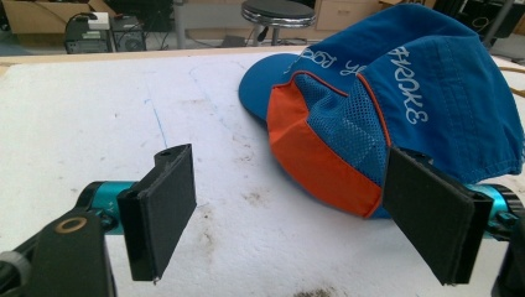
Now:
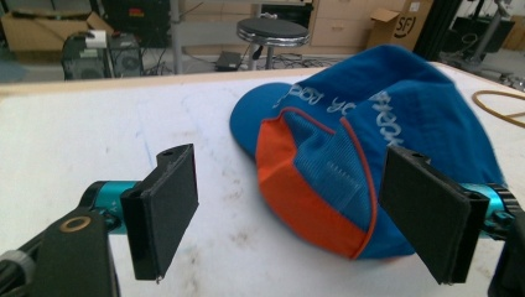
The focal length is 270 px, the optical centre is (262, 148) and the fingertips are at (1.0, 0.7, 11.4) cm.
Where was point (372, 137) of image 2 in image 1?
[389, 92]
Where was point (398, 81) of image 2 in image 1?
[417, 38]
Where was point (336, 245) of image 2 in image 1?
[350, 202]
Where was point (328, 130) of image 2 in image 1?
[341, 93]
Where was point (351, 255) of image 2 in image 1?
[365, 213]
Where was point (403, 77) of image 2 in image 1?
[422, 34]
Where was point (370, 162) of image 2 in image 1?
[388, 117]
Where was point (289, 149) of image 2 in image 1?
[300, 111]
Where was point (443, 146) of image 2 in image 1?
[464, 100]
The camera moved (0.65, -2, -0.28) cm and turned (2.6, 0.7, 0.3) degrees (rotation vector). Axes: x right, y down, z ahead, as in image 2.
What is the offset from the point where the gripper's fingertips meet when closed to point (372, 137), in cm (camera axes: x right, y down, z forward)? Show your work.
Match in image 1: (389, 92)
Lens distortion: small
Corrected for the turn = (389, 92) rotated by (-2.6, -0.7, -0.3) degrees = (384, 104)
Disparity in y = 104 - 137 = -33 px
Pixels from centre = 104 - 148 = -44 px
Depth = (focal length · move down - pixels from centre · move ahead) / disparity = (270 · (-2) - (-44) · (-0.28)) / (-33) = (-540 - 12.32) / (-33) = -552.32 / (-33) = 16.7 cm
Right of the camera = (x - centre x) · depth / focal length = (372 - 262) · 16.7 / 270 = 6.8 cm
Down from the camera = (y - centre y) · depth / focal length = (137 - 148) · 16.7 / 270 = -0.7 cm
From the fingertips = (right, down, depth) - fingertips = (6.8, -0.7, 16.7) - (1.0, 0.7, 11.4) = (5.8, -1.4, 5.3) cm
Would the fingertips close on that exact spot? no
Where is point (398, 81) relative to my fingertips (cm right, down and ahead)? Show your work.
Match in image 1: (417, 38)
Lens distortion: small
Corrected for the turn = (417, 38) rotated by (-2.6, -0.7, -0.3) degrees = (410, 52)
Disparity in y = 52 - 81 = -29 px
Pixels from centre = 52 - 148 = -96 px
Depth = (focal length · move down - pixels from centre · move ahead) / disparity = (270 · (-2) - (-96) · (-0.28)) / (-29) = (-540 - 26.88) / (-29) = -566.88 / (-29) = 19.5 cm
Right of the camera = (x - centre x) · depth / focal length = (398 - 262) · 19.5 / 270 = 9.8 cm
Down from the camera = (y - centre y) · depth / focal length = (81 - 148) · 19.5 / 270 = -4.8 cm
From the fingertips = (right, down, depth) - fingertips = (9.8, -4.8, 19.5) - (1.0, 0.7, 11.4) = (8.8, -5.5, 8.1) cm
Would the fingertips close on that exact spot? no
